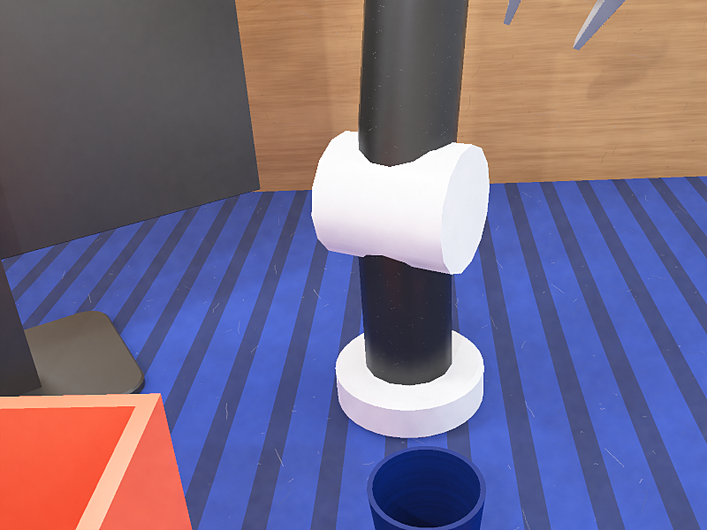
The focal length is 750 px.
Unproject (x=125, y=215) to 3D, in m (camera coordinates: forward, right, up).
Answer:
(0.676, -0.205, 0.045)

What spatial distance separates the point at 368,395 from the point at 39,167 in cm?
32.8

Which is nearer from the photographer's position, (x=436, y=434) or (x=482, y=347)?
(x=436, y=434)

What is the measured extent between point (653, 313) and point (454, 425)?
262 millimetres

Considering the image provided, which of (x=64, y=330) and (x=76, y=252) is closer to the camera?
(x=64, y=330)

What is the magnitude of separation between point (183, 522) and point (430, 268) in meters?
0.271

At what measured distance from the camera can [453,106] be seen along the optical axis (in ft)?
1.705

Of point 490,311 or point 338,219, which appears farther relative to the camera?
point 490,311

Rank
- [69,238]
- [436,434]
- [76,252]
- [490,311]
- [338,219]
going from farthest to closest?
[76,252] > [490,311] > [69,238] > [436,434] > [338,219]

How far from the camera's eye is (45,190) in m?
0.632

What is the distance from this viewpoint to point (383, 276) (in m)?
0.553

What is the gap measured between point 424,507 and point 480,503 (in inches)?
2.51

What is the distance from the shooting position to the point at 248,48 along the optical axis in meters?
0.978

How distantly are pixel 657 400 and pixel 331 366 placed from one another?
27.7cm

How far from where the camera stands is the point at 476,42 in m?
0.954

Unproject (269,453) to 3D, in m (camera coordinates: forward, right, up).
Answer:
(0.587, -0.065, -0.147)

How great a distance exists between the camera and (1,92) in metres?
0.587

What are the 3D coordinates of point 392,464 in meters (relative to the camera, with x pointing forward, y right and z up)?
(0.440, 0.023, -0.116)

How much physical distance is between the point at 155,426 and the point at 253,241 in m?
0.645

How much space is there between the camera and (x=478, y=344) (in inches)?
27.55

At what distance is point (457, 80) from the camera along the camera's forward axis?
51.8cm

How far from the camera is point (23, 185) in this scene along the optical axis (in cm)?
62.2

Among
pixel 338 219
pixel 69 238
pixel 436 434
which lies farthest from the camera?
pixel 69 238
